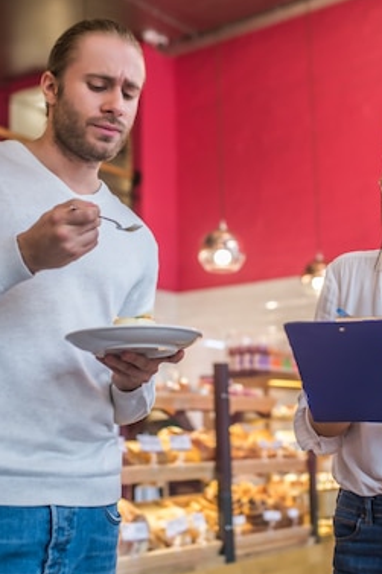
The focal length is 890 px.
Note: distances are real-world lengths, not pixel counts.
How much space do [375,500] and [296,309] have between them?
623 centimetres

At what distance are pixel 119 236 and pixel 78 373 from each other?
345 millimetres

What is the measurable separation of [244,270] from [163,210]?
109 cm

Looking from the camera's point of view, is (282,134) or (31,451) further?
(282,134)

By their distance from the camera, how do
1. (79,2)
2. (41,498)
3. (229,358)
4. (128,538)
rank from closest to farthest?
(41,498), (128,538), (229,358), (79,2)

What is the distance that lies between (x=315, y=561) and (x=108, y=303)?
334 centimetres

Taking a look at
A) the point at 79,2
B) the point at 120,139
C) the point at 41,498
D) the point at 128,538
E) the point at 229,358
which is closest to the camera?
the point at 41,498

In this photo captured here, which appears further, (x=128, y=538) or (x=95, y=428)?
(x=128, y=538)

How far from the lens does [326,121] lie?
26.3 ft

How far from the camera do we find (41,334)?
5.70 feet

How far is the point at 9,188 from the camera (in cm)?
179

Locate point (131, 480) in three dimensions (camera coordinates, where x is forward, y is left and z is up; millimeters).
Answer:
(3876, 258, -840)

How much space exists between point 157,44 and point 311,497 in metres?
5.59

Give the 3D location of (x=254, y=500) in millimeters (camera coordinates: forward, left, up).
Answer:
(4666, -336, -1118)

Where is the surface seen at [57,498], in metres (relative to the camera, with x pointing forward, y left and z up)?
(1.66, 0.25, -0.39)

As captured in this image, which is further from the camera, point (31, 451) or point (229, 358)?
point (229, 358)

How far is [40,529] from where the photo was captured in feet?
5.33

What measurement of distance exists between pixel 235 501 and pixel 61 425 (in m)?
3.08

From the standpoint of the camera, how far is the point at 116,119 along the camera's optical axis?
189 centimetres

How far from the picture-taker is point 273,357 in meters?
5.70

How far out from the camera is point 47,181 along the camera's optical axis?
1.86 meters

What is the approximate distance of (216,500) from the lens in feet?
14.1

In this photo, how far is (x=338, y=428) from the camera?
6.07ft
